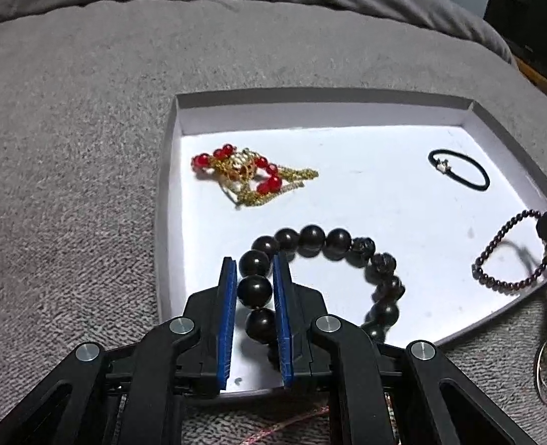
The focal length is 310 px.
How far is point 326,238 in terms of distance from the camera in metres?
0.168

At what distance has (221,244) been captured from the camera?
16.6cm

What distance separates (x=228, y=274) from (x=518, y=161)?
0.279 metres

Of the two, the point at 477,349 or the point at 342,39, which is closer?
the point at 477,349

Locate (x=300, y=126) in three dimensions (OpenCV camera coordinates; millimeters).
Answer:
(22, -75, 237)

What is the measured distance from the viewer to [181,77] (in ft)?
0.901

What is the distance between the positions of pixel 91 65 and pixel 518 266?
45.4cm

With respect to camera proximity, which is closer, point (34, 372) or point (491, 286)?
point (34, 372)

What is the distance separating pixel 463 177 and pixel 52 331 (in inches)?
11.91

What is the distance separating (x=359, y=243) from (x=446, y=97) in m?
0.195

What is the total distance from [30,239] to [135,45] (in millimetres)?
297

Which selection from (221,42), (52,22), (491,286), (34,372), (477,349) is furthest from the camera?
(52,22)

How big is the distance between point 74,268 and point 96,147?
0.101 meters

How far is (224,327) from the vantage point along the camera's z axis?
80 mm

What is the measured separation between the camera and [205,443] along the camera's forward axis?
10.1 cm

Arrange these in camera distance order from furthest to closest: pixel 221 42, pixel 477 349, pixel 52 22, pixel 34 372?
pixel 52 22 → pixel 221 42 → pixel 477 349 → pixel 34 372

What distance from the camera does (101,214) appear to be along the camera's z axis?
0.164 m

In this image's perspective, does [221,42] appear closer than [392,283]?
No

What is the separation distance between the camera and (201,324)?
3.19 inches

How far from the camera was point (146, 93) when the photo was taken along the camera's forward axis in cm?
25.0

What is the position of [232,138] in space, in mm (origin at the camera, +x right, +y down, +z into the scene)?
(-30, -62, 222)

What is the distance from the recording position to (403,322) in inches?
5.76

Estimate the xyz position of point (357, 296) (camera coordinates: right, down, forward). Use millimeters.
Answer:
(44, 39, 154)
